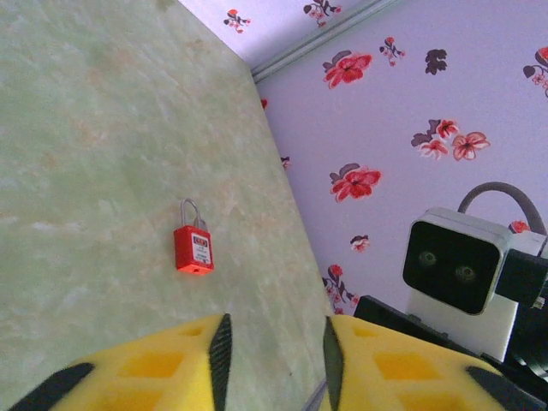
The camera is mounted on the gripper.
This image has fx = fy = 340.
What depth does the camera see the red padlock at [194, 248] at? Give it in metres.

It's roughly 0.350 metres from the lens.

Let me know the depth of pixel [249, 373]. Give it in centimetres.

38.5 centimetres.

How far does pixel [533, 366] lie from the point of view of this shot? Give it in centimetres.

That's 20.6 centimetres.

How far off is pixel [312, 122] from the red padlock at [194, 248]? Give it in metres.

It comes to 0.569 metres.

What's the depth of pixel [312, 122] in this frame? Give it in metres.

About 0.830 metres.

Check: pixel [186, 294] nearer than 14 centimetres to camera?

Nope

